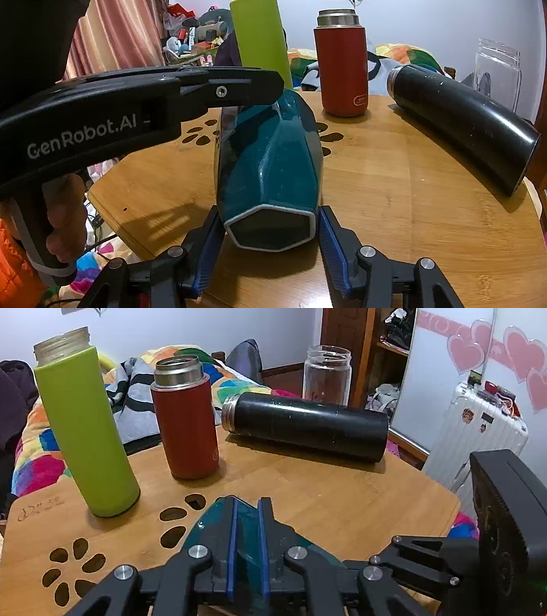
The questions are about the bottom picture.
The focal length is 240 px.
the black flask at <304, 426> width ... 5.7 cm
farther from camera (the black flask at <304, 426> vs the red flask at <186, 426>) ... the black flask
